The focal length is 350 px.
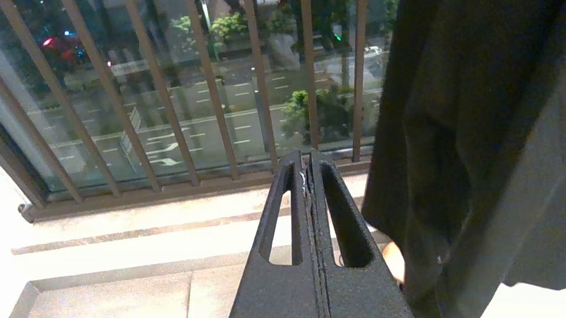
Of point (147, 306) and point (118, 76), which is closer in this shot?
point (118, 76)

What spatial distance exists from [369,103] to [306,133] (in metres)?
0.193

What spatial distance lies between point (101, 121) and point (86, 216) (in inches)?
13.88

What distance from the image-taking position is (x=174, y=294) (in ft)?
3.773

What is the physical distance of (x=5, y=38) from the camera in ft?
2.549

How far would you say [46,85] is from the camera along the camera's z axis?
0.855m

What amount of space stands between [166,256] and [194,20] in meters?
0.757

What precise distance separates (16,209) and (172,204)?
0.484 meters

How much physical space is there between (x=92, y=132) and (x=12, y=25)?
29.7 centimetres

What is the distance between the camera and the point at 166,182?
1.091 m

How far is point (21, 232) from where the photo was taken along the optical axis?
107.2cm

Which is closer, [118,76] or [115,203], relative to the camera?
[118,76]

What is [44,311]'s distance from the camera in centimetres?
115.2

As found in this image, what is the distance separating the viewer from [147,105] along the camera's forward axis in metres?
0.917

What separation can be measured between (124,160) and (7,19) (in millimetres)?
426

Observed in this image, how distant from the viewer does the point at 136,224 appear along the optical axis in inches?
41.36

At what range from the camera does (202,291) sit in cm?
114.7

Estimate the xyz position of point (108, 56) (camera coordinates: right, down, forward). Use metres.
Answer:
(-0.406, -0.240, 0.824)

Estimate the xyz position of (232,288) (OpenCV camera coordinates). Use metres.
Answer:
(-0.164, 0.427, 1.147)

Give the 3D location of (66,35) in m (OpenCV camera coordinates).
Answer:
(-0.481, -0.274, 0.785)

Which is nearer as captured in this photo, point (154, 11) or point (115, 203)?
point (154, 11)
